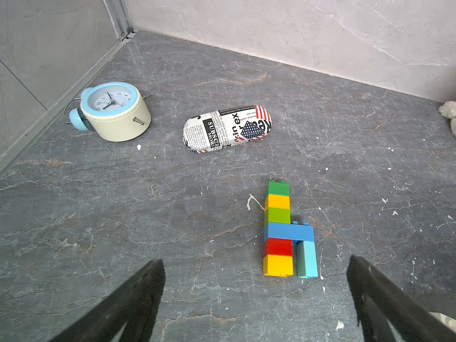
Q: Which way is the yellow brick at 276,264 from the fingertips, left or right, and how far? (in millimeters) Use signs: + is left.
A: -25
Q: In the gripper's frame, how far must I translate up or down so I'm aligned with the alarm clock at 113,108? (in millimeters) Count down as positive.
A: -26
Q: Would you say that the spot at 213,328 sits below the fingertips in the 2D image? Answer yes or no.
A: yes
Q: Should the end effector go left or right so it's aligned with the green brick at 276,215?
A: right
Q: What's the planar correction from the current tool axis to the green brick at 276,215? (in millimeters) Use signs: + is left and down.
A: [-29, 92]
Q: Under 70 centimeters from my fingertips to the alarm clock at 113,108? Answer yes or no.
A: yes
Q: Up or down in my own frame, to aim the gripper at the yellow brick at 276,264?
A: down
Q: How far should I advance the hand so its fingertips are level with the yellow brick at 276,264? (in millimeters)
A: 94
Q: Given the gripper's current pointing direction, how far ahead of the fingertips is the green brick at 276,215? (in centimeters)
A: 14.4
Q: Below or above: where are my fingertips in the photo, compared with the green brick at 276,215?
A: below
